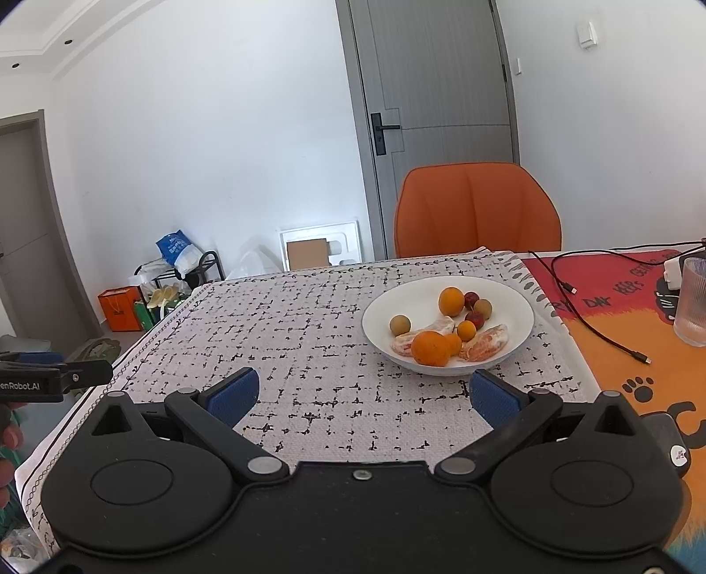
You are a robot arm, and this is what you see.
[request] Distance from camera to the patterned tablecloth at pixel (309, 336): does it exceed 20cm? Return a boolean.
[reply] True
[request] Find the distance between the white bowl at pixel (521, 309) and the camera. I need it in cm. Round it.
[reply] The white bowl at pixel (521, 309) sits 37cm from the camera.
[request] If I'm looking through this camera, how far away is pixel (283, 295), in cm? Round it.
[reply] The range from the camera to pixel (283, 295) is 59cm.
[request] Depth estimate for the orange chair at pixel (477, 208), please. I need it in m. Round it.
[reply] The distance from the camera to the orange chair at pixel (477, 208) is 0.88m.
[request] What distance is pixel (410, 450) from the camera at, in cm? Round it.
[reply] The range from the camera to pixel (410, 450) is 26cm.
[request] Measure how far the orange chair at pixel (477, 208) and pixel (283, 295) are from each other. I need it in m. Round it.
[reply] The orange chair at pixel (477, 208) and pixel (283, 295) are 0.60m apart.
